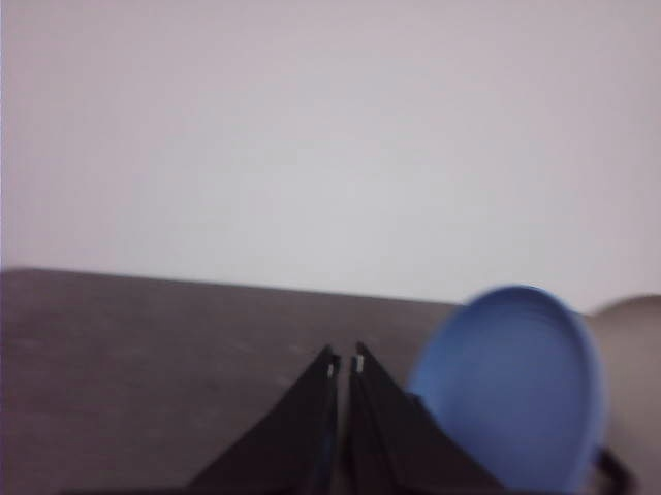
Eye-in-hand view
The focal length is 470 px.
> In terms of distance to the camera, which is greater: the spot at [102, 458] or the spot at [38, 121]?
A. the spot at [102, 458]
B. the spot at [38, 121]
B.
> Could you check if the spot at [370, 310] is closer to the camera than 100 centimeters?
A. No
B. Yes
B.
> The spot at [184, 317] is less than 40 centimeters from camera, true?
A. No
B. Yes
A.
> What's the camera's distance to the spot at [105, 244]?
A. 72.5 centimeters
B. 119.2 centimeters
A.
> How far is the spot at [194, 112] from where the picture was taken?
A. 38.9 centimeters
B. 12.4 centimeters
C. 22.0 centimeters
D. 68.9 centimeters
D.
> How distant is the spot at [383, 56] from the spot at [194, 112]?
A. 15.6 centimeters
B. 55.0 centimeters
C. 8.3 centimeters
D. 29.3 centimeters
D.
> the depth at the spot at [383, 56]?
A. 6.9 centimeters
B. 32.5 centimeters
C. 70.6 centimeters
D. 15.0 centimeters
C.
